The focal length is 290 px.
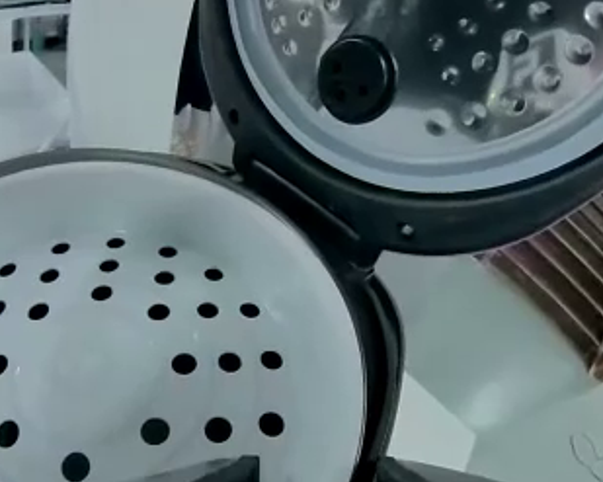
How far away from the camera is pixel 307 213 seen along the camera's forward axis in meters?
0.187

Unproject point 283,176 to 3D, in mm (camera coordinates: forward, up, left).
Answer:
(192, 41, 11)

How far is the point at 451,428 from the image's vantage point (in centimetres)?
30.1

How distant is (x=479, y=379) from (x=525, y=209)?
1481 mm

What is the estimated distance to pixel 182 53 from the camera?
29.51 inches

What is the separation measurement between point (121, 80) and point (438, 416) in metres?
0.975

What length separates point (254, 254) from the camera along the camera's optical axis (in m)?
0.151

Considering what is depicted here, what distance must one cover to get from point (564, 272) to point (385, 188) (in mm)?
2716

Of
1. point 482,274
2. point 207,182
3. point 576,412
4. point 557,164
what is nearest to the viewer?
point 557,164

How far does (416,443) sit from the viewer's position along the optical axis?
0.891 feet

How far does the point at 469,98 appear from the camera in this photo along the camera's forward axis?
0.120 m

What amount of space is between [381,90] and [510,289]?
2290mm

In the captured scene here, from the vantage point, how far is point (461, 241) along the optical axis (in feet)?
0.419

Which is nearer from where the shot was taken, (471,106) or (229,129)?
(471,106)

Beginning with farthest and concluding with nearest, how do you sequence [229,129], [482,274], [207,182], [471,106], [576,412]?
[482,274]
[576,412]
[229,129]
[207,182]
[471,106]

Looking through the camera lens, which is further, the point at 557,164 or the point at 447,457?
the point at 447,457

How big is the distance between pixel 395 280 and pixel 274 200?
1.479 meters

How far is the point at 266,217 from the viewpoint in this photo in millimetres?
161

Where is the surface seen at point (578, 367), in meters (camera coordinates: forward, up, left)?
(1.452, -0.775, -1.973)

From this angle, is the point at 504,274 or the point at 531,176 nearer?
the point at 531,176

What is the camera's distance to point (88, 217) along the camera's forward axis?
0.151 m

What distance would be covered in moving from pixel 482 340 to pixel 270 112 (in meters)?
1.688

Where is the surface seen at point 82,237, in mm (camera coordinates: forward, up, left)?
(148, 8, 122)
